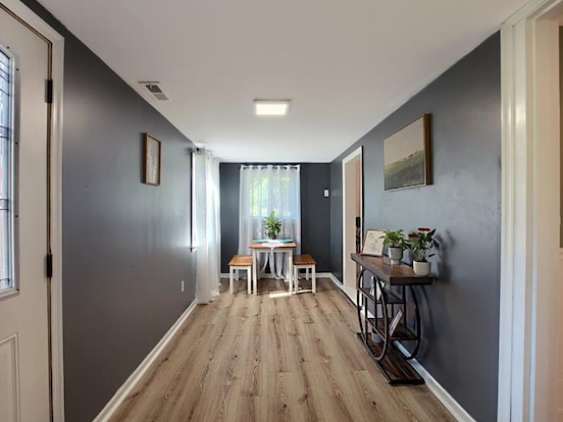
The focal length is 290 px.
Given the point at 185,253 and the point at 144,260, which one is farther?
the point at 185,253

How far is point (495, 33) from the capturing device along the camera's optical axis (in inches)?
59.6

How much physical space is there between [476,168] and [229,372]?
2271mm

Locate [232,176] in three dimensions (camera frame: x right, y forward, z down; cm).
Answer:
(-98, 565, -67)

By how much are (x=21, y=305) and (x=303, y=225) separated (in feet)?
15.7

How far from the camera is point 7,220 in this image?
113 cm

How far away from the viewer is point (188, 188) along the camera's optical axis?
3720 mm

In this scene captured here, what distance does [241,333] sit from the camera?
10.2ft

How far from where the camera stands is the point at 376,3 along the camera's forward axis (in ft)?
4.18

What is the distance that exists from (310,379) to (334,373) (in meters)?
0.22

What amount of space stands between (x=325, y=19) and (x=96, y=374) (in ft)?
7.53

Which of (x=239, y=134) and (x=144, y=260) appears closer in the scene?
(x=144, y=260)

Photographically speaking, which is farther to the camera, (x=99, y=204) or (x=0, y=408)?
(x=99, y=204)

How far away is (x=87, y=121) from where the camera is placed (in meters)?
1.60

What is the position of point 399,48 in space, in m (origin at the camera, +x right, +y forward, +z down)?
(0.66, 1.65, -0.92)

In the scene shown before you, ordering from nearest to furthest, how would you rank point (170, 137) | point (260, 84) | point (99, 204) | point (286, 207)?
point (99, 204) < point (260, 84) < point (170, 137) < point (286, 207)

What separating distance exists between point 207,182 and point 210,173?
0.27 m

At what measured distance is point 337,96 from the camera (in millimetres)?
2317

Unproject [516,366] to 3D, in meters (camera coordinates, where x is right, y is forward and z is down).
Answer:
(1.10, 1.39, 0.73)

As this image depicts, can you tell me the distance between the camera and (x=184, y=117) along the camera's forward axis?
9.27 feet

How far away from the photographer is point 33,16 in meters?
1.21

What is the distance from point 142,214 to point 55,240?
97 centimetres

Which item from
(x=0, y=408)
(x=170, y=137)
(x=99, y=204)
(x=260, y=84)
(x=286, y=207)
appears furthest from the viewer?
(x=286, y=207)
